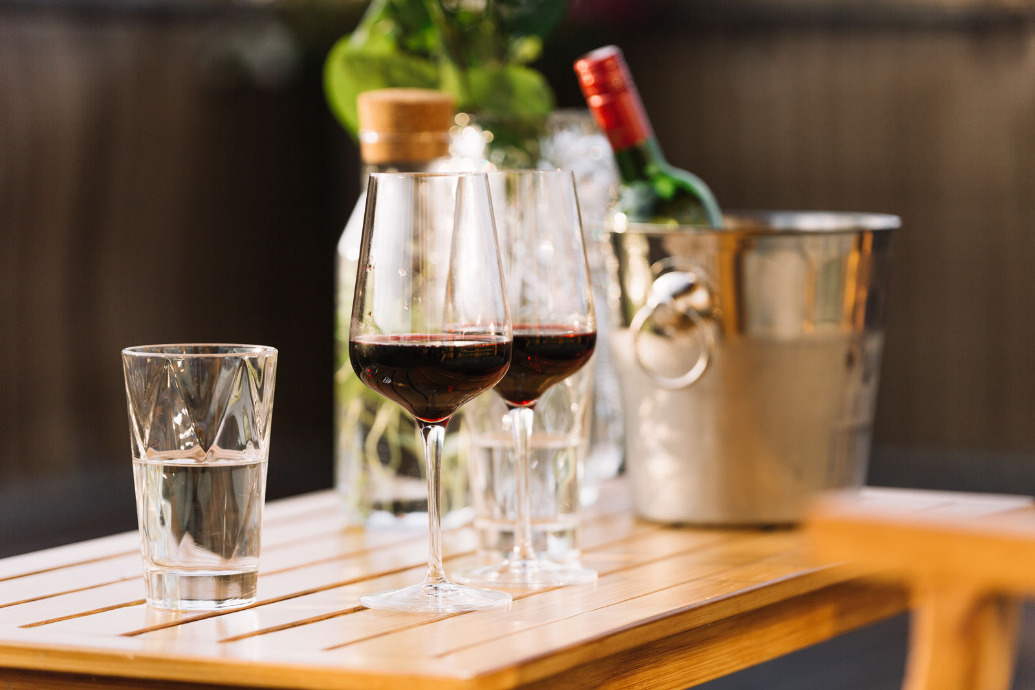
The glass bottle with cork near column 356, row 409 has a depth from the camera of 1.38 meters.
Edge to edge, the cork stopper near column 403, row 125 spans 0.06 meters.
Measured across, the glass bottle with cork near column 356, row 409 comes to 0.10 meters.
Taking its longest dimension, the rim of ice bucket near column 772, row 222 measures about 0.21 meters.
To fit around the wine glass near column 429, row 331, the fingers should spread 0.09 meters.
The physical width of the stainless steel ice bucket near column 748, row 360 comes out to 0.21 meters.
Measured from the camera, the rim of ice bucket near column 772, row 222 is 1.50 meters away.
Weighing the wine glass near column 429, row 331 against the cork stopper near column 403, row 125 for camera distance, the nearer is the wine glass.
